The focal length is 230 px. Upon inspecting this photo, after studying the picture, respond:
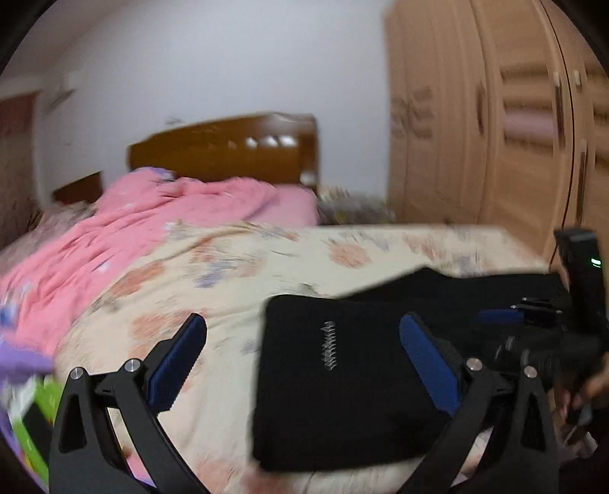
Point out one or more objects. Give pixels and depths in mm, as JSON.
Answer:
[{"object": "floral bed", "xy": [228, 273], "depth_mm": 459}]

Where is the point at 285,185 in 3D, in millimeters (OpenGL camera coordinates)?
(-131, 497, -1726)

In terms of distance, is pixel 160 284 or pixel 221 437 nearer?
pixel 221 437

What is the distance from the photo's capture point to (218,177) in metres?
1.697

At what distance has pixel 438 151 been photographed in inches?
39.82

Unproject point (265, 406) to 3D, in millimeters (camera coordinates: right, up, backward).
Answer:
(-38, -156, -198)

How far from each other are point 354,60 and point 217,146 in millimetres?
1349

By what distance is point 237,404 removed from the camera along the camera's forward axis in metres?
0.209

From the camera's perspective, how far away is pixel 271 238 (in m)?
0.584

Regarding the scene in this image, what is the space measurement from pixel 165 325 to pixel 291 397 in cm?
22.3

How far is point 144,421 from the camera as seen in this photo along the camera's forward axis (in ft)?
0.128

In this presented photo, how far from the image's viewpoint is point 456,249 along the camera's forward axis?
49.9 centimetres

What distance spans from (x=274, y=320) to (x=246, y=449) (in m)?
0.177

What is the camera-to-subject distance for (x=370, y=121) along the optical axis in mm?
1662

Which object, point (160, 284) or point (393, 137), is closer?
point (160, 284)

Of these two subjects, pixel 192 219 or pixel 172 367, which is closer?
pixel 172 367

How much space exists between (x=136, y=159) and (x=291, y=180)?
5.006 feet

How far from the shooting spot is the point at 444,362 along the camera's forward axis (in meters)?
0.069
